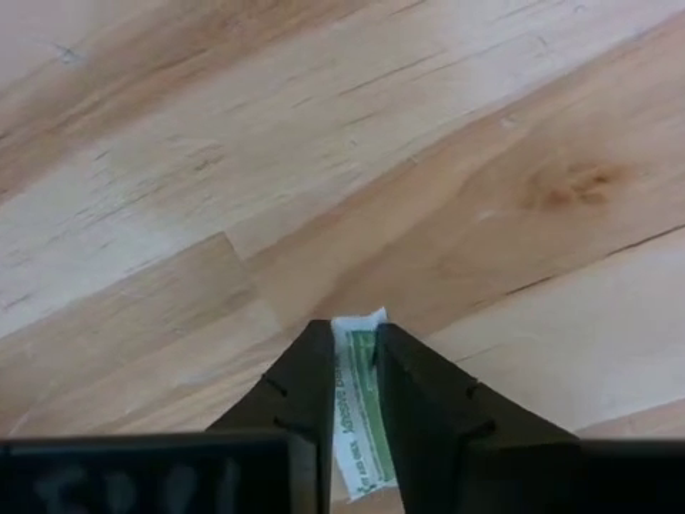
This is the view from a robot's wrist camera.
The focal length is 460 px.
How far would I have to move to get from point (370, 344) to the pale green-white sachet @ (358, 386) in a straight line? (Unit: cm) 1.2
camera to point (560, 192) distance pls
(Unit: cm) 9.2
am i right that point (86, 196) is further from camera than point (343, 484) nope
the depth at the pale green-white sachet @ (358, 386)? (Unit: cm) 11.3
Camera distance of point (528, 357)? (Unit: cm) 10.9
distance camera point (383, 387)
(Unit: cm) 9.7
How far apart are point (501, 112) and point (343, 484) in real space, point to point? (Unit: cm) 10.5
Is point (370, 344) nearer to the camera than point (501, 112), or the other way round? point (501, 112)
